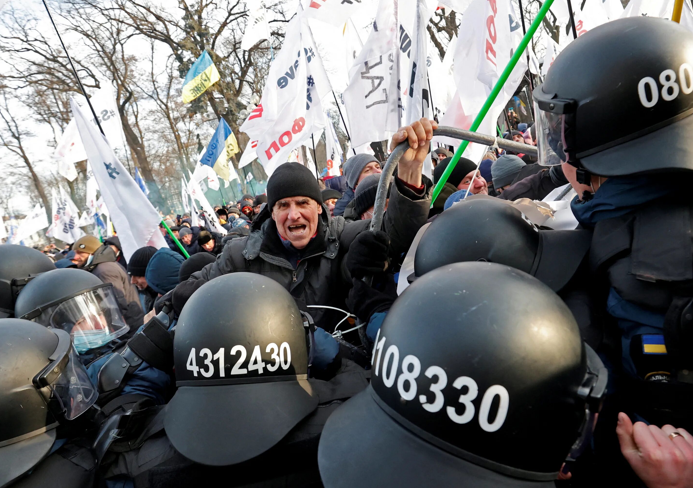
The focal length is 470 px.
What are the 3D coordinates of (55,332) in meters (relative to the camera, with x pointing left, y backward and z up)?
(1.39, -2.24, -0.42)

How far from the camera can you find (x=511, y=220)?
173cm

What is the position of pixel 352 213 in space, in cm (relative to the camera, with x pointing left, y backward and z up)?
(-6, -453, 29)

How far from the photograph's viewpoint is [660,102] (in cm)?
150

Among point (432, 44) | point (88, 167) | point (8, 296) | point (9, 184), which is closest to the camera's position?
point (8, 296)

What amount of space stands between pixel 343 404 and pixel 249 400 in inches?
21.1

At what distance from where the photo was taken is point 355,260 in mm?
2327

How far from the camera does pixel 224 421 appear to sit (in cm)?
178

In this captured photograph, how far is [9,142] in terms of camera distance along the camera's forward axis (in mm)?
24623

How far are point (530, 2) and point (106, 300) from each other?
22.3 m

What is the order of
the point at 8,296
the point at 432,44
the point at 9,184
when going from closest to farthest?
the point at 8,296
the point at 432,44
the point at 9,184

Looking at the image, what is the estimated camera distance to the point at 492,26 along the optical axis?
431 cm

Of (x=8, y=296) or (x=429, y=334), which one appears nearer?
(x=429, y=334)

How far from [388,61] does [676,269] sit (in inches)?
191

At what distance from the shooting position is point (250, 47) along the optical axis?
10744 millimetres

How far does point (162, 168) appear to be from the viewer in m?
28.9

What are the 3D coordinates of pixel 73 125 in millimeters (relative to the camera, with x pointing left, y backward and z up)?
(5704, -9773, 2473)

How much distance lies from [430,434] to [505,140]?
163cm

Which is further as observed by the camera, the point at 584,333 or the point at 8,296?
the point at 8,296

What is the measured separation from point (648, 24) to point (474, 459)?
1.48 m

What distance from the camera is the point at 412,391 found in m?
1.22

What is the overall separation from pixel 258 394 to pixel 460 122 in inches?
126

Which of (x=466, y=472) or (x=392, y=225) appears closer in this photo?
(x=466, y=472)
